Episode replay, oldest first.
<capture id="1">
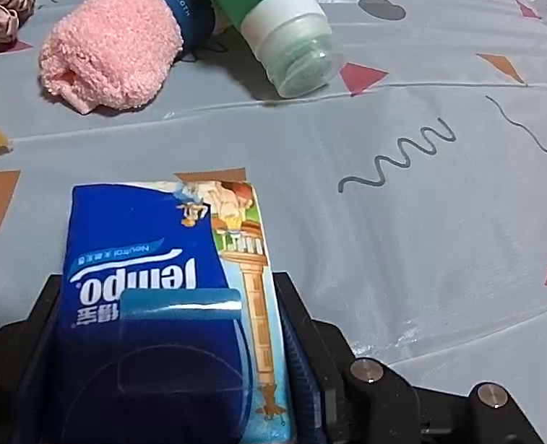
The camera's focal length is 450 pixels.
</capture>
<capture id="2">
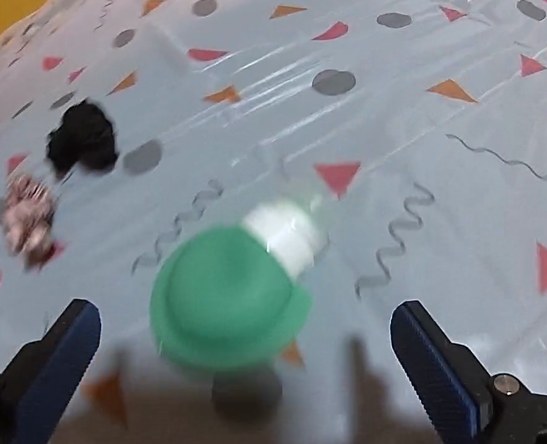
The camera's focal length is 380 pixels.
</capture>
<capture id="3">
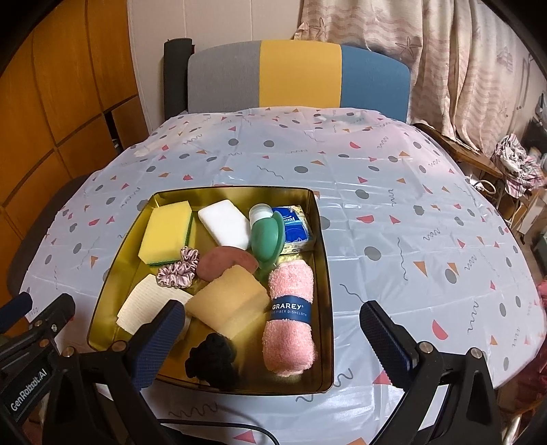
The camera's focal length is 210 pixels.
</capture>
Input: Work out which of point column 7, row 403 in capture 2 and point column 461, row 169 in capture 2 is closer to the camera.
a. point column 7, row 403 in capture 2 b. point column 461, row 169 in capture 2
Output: a
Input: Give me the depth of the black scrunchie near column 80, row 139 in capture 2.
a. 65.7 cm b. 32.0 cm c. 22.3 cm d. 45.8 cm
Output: c
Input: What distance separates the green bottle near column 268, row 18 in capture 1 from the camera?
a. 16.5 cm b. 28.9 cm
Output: a
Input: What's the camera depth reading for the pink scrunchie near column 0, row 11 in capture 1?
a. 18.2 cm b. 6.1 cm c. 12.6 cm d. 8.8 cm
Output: a
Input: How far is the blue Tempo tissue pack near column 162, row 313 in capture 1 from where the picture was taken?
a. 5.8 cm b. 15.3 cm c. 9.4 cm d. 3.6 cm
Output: c
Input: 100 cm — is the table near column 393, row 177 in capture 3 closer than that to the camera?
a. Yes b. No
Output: a
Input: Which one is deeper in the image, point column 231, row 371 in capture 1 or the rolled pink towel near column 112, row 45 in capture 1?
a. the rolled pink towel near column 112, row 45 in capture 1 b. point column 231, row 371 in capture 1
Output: a
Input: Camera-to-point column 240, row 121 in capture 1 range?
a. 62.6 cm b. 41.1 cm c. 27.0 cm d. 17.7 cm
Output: d
